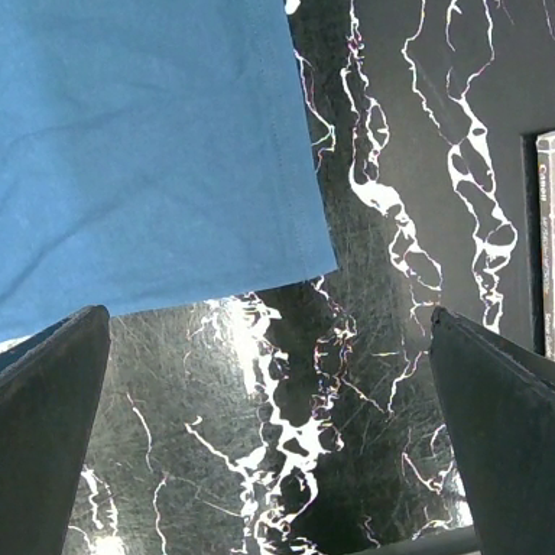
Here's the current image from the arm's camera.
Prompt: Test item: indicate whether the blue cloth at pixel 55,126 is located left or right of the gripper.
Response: left

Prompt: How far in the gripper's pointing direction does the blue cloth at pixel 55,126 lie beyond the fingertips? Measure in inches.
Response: 5.8

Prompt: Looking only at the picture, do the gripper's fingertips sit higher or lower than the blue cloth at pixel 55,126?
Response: lower

